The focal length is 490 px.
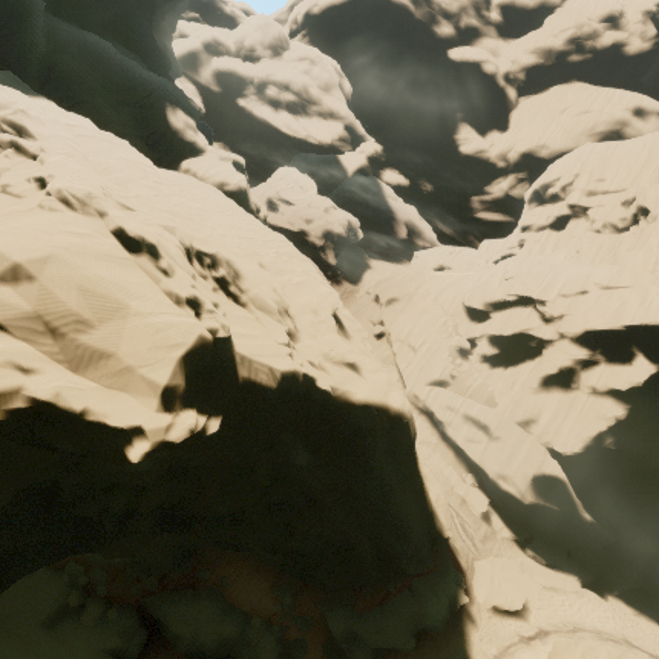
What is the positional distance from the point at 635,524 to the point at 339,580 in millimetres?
24105

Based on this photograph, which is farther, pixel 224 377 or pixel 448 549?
pixel 448 549

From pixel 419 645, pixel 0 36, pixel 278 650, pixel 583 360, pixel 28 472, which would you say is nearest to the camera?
pixel 28 472

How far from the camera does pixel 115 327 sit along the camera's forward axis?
12.7 metres

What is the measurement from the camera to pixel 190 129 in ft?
140

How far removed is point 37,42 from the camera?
108 ft

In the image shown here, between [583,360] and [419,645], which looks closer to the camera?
[419,645]

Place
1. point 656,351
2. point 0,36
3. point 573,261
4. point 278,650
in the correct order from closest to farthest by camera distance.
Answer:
point 278,650 < point 0,36 < point 656,351 < point 573,261

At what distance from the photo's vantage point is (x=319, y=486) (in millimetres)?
21076

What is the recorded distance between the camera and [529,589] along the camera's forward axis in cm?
3226

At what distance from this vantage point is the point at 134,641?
19940 mm

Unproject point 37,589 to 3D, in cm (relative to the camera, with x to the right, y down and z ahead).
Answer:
(-1149, 1010, 1926)

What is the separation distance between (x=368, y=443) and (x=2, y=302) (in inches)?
640

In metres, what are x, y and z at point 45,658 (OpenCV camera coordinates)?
(-10.13, 11.57, 17.62)

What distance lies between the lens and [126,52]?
44629 mm

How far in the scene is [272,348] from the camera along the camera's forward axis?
1859 cm

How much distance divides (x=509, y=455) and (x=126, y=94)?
140 ft

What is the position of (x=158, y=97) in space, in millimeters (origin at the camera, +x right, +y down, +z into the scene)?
(-15573, -21138, 42096)

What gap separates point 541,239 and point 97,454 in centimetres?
6145

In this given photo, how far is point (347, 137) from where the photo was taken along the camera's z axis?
7614 cm

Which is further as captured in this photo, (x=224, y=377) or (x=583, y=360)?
(x=583, y=360)

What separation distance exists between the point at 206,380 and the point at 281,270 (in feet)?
39.6

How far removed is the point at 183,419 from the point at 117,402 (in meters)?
1.87
